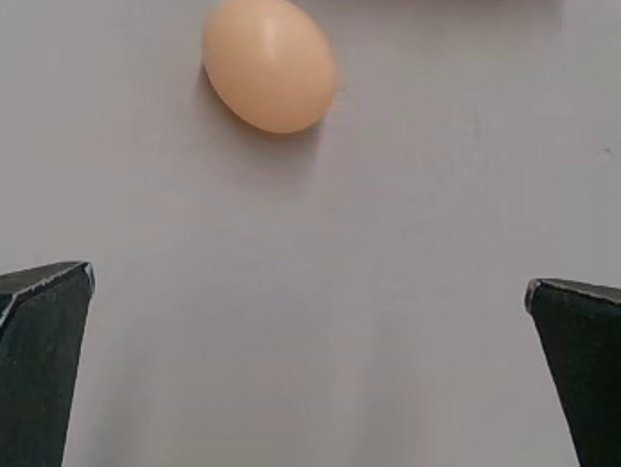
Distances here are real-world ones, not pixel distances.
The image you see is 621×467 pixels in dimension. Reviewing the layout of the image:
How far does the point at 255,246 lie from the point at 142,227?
3.5cm

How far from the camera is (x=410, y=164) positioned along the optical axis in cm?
24.9

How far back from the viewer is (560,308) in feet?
0.313

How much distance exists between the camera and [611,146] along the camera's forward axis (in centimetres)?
29.2

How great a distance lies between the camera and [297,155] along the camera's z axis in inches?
9.25

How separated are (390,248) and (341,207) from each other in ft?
0.068

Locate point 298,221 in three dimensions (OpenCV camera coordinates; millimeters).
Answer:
(-4, -4, 226)

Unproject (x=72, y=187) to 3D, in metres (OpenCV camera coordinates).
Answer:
(-0.070, -0.014, 0.206)

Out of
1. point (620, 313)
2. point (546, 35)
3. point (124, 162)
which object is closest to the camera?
point (620, 313)

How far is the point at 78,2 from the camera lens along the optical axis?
0.739 ft

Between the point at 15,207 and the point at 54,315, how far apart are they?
12.8 centimetres

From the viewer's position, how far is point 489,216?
0.831 feet

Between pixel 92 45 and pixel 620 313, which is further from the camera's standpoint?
pixel 92 45

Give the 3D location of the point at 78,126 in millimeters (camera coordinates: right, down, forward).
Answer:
(-70, -32, 212)

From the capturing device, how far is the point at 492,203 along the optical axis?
256 millimetres

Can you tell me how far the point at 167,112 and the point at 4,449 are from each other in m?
0.169

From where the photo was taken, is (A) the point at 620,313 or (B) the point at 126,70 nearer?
(A) the point at 620,313

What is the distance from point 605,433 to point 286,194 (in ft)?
0.503

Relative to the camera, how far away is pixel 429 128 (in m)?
0.258

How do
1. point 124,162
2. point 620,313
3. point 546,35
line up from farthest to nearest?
point 546,35
point 124,162
point 620,313

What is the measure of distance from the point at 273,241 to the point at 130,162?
0.165 feet

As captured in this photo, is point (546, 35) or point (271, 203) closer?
point (271, 203)

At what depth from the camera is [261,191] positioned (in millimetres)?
226
